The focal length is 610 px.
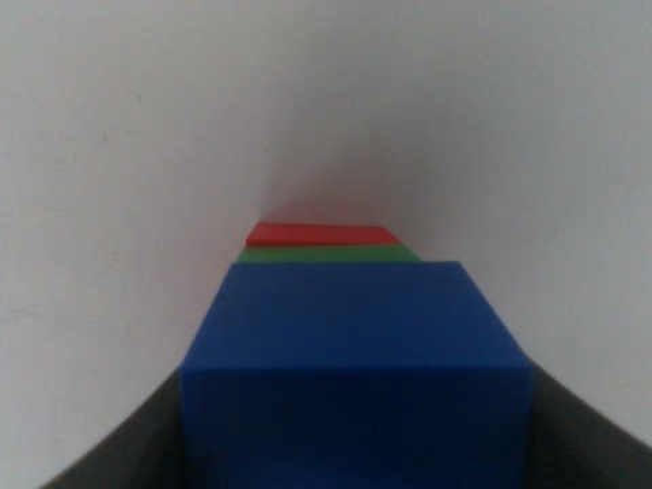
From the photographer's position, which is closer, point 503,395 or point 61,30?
point 503,395

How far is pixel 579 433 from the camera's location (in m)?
0.084

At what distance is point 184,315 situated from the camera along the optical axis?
244 mm

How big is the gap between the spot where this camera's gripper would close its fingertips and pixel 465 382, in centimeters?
2.4

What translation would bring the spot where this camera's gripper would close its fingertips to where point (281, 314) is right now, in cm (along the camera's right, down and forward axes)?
(-1.5, -1.7, 0.9)

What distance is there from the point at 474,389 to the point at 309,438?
29mm

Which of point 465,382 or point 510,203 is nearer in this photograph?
point 465,382

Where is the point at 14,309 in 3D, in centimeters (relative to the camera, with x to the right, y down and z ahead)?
(-11.9, 2.5, 23.9)

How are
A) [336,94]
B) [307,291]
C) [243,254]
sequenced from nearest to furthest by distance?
[307,291] < [243,254] < [336,94]

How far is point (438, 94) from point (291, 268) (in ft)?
0.387

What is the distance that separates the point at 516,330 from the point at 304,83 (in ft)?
0.438

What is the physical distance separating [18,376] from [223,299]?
5.81 inches

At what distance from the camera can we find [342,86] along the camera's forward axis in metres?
0.240

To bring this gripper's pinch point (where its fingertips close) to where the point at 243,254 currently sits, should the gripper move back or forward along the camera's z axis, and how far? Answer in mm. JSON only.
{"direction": "forward", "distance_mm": 101}

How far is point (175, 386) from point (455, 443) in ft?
0.159

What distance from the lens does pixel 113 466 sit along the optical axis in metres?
0.081

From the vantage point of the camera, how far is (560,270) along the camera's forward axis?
0.256 metres

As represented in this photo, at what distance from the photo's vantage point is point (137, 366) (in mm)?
246

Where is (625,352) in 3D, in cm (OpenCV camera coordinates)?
(12.8, 4.6, 26.3)

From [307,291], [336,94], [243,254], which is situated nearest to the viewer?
[307,291]

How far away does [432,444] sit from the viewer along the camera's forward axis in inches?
4.13

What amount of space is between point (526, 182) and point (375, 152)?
0.064m

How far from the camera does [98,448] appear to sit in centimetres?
8.6

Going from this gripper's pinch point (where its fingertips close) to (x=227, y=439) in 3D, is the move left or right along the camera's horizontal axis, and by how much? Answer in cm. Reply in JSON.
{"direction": "left", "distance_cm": 2.2}

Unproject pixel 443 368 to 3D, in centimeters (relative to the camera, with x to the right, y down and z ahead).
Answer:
(2.0, 2.1, 10.6)

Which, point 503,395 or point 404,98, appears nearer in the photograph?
point 503,395

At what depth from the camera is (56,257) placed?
0.781 ft
